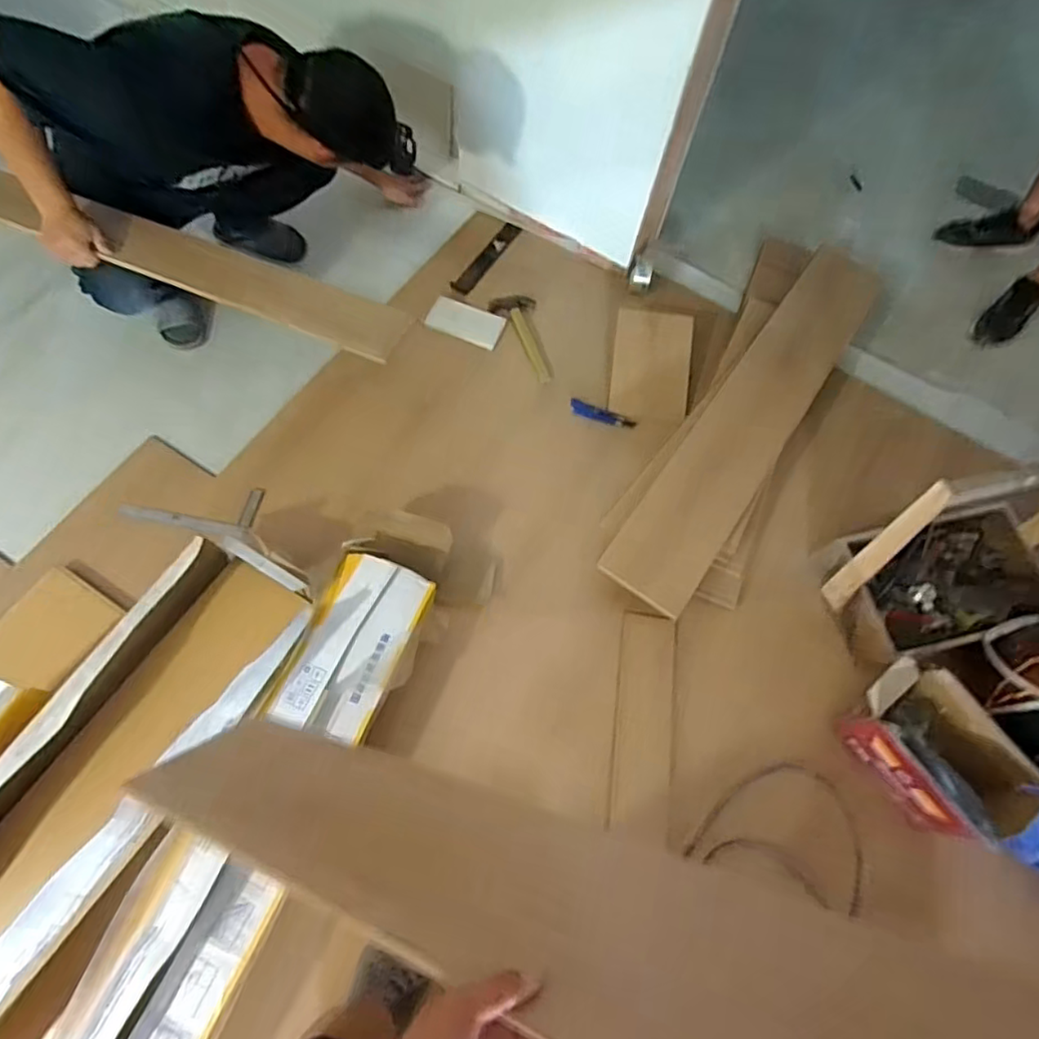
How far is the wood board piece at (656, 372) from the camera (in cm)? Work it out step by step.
Endpoints: (656, 311), (645, 422)
Real span ≈ 28.6 cm
Apparent span = √((656 - 645)² + (422 - 311)²) = 112 px
Focal length ≈ 610 px
Depth = focal length · real span / apparent span = 610 · 28.6 / 112 = 155.8 cm
